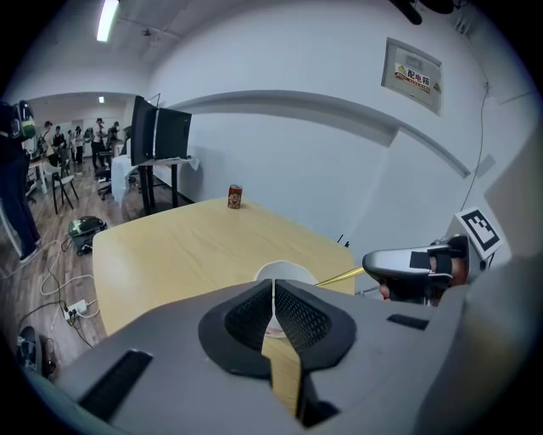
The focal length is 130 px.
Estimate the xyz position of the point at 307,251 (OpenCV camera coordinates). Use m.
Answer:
(0.110, 0.108, 0.379)

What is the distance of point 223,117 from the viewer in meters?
1.139

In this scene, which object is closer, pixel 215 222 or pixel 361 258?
pixel 215 222

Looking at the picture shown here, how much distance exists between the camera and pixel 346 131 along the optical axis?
751 millimetres

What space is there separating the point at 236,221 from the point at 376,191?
2.944 ft

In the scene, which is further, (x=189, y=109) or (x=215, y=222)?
(x=189, y=109)

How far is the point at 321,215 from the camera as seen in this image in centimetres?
100.6

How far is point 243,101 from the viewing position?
997mm

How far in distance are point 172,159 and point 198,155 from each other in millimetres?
488

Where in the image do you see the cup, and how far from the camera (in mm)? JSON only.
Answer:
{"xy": [286, 273], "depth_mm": 198}

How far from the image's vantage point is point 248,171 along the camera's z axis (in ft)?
3.905

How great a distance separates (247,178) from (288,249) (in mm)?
1011

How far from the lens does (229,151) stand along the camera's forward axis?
122.2cm

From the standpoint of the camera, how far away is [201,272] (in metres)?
0.228

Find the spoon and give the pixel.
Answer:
(339, 276)

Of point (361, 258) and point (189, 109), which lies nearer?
point (361, 258)

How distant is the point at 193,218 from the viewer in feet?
1.222

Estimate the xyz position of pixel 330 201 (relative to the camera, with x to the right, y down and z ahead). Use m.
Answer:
(0.459, -0.111, 0.948)

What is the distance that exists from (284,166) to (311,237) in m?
0.756
